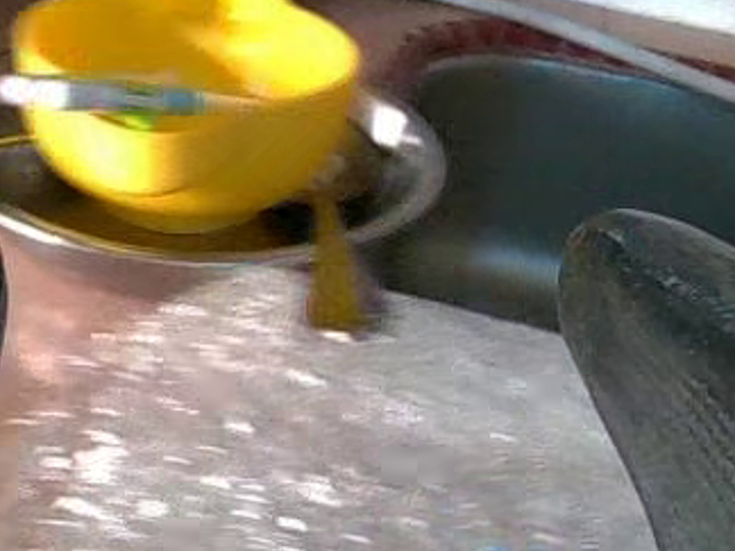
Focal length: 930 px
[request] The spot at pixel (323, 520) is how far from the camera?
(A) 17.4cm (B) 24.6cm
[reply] A
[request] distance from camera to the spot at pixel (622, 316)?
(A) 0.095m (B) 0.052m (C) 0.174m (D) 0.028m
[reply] A
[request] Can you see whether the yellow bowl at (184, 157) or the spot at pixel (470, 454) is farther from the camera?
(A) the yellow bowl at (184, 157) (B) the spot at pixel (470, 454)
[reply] A
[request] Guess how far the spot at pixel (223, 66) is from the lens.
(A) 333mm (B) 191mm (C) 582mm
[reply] A
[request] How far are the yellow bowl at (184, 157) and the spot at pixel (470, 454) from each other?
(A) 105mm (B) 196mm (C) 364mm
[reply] A
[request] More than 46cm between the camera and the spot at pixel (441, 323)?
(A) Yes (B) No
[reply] B
